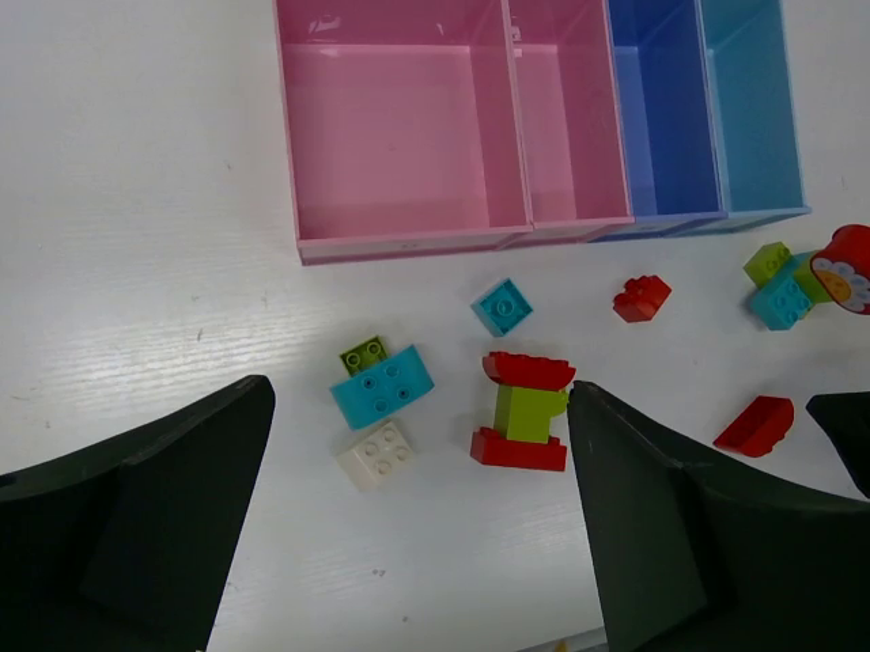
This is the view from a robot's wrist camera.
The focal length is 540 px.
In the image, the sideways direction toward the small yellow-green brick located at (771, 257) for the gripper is right.
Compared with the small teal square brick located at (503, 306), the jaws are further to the left in the image.
